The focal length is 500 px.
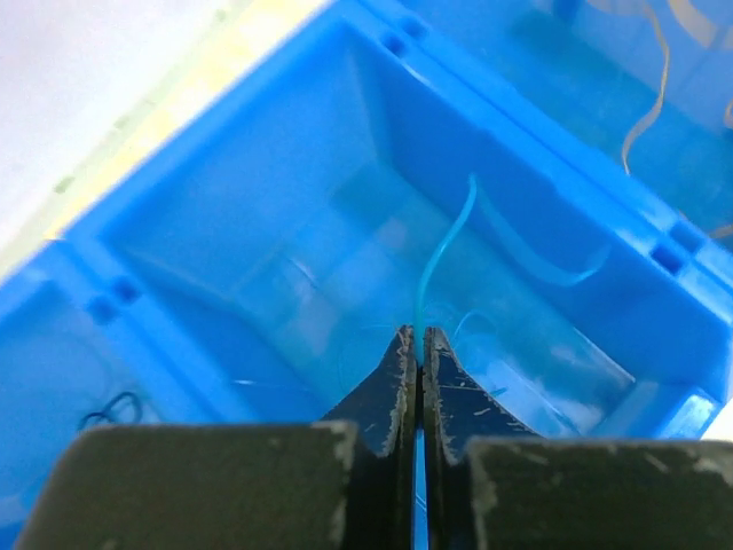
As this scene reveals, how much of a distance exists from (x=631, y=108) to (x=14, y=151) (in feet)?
1.274

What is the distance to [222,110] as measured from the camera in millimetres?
203

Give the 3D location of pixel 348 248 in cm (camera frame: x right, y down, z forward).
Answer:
(-1.0, -1.6, 29.8)

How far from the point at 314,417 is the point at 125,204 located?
121 mm

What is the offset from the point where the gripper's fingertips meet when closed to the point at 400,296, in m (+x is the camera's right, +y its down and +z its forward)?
(0.003, -0.007, 0.138)

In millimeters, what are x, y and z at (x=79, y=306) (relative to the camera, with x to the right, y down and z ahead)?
(-103, 11, 190)

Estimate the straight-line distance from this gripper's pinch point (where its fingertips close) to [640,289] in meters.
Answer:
0.097

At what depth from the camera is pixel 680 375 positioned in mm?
207

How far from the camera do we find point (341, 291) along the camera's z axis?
11.47 inches

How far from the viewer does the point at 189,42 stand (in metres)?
0.365

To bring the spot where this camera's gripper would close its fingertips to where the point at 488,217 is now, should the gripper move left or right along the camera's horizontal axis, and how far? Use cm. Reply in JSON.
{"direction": "right", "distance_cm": 4.6}

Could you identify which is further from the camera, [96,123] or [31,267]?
[96,123]

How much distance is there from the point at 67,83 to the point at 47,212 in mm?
83

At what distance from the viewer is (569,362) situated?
0.262 metres

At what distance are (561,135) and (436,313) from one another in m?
0.129

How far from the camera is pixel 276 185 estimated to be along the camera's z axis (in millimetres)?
256

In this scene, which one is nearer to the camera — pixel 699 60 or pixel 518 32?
pixel 699 60

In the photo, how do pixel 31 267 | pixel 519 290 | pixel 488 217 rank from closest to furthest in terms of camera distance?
pixel 31 267 < pixel 488 217 < pixel 519 290

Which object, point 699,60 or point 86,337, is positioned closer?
point 86,337

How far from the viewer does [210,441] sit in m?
0.035

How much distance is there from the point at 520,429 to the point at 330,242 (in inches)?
9.16

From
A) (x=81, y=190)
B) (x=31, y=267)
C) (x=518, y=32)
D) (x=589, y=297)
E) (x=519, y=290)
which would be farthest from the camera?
(x=81, y=190)

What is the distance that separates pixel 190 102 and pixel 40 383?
19.9cm

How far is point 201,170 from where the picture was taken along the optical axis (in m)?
0.210

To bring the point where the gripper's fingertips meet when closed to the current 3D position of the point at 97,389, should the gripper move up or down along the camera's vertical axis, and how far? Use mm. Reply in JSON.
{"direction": "down", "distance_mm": 39}

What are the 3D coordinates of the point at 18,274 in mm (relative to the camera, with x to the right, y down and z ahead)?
(-127, 0, 196)

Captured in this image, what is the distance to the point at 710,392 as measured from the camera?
196 millimetres
